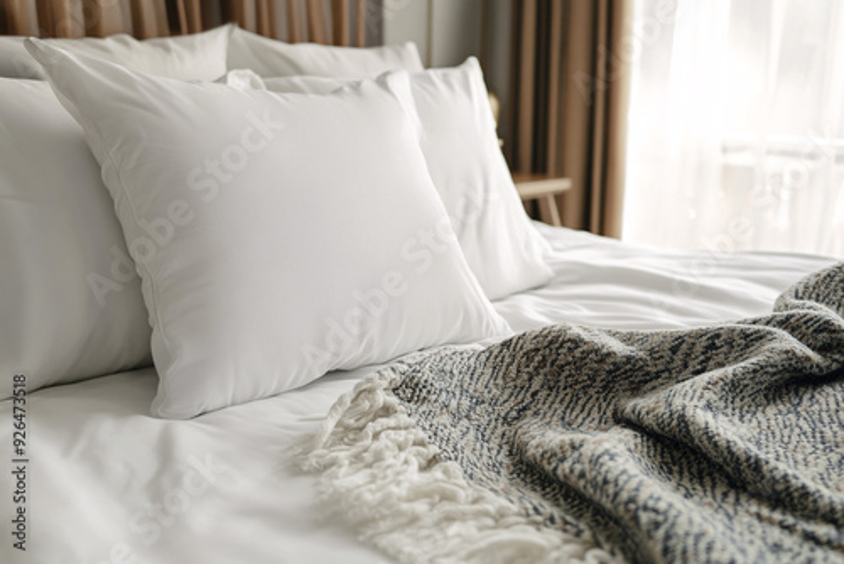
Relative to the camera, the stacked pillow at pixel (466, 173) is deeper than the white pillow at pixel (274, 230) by 0.4 m.
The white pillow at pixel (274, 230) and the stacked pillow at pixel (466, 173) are 0.5 m apart.
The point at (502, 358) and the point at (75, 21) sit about 0.9 m from each other.
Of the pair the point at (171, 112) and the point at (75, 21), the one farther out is the point at (75, 21).
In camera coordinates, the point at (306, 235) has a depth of 1.3 m.
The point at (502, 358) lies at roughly 1.3 m from the camera.
